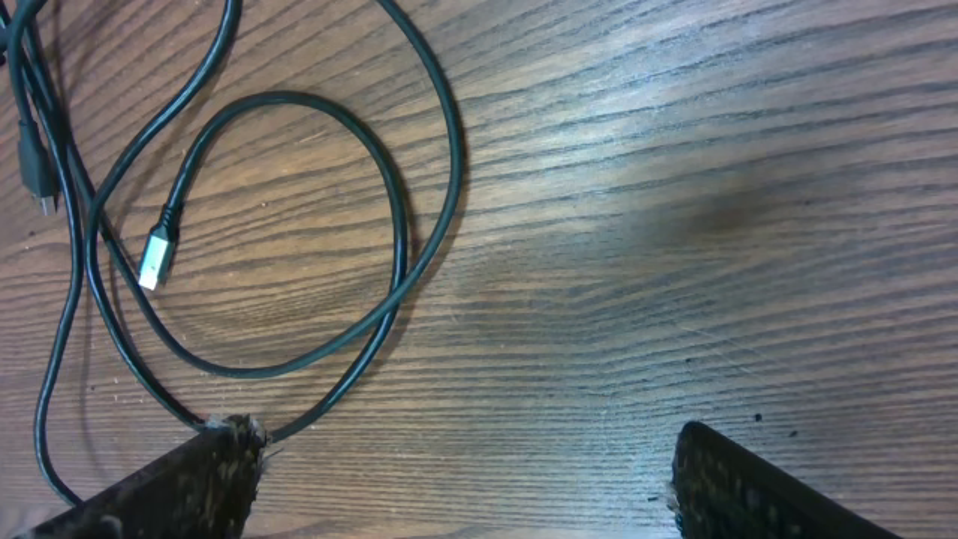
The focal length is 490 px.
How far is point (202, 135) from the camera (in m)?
0.198
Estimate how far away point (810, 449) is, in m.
0.145
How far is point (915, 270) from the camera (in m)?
0.127
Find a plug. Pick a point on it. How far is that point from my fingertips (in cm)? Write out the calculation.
Where the fingertips would meet: pixel (473, 446), depth ~ 9.5 cm
Plug: pixel (35, 157), depth ~ 23.1 cm
Ahead = object depth - fingertip depth = 23.1 - 9.5 = 13.6 cm
Right of the fingertips ~ -21.1 cm
Down from the fingertips ~ -8.8 cm
Straight-line distance = sqrt(ahead**2 + right**2 + down**2) = sqrt(13.6**2 + (-21.1)**2 + (-8.8)**2) = 26.6 cm
